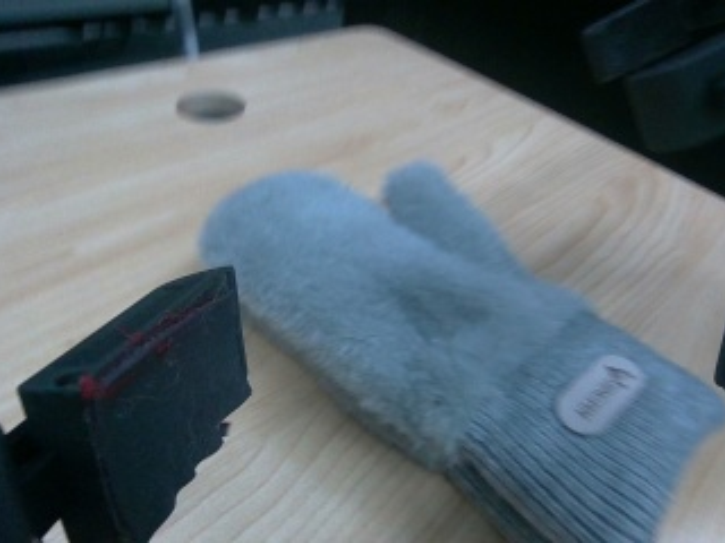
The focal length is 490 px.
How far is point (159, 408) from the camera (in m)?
0.066
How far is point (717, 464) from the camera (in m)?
0.218
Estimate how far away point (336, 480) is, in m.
0.188
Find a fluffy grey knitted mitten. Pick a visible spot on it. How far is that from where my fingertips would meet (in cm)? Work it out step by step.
Where the fingertips would meet: pixel (479, 299), depth ≈ 11.2 cm
Fluffy grey knitted mitten: pixel (470, 358), depth ≈ 18.2 cm
Ahead = object depth − fingertip depth = 18.2 − 11.2 = 7.0 cm
Right of the fingertips ≈ 0.3 cm
Down from the fingertips ≈ 2.6 cm
Straight-line distance = √(ahead² + right² + down²) = √(7.0² + 0.3² + 2.6²) = 7.5 cm
